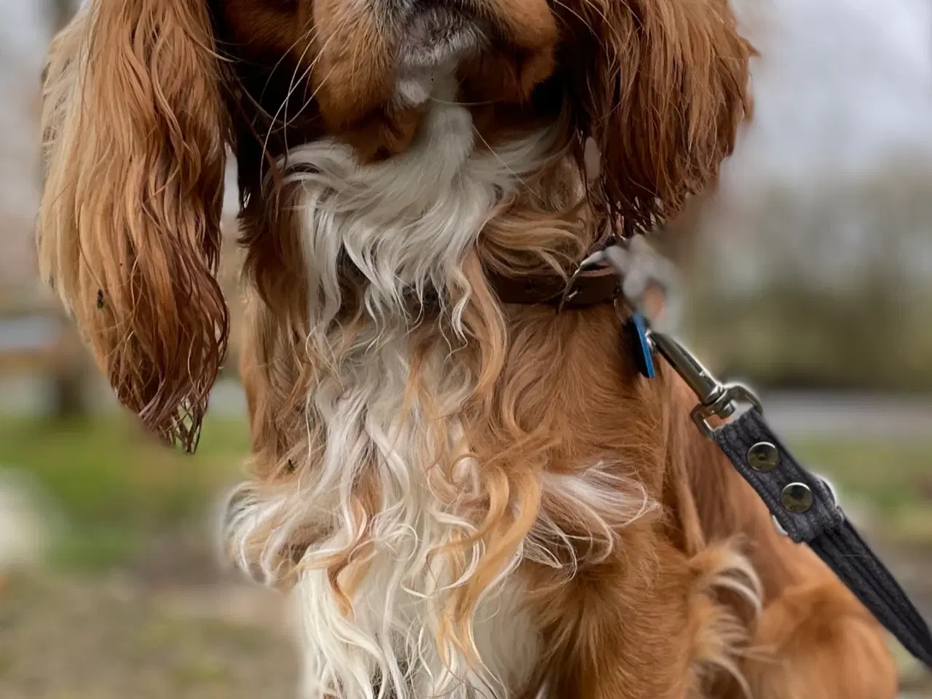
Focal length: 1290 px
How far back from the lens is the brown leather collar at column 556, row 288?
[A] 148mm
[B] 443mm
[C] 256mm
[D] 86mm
B
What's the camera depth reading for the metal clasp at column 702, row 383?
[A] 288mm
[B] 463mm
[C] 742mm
B
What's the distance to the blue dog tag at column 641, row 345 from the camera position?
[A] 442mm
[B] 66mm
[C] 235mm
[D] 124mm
A
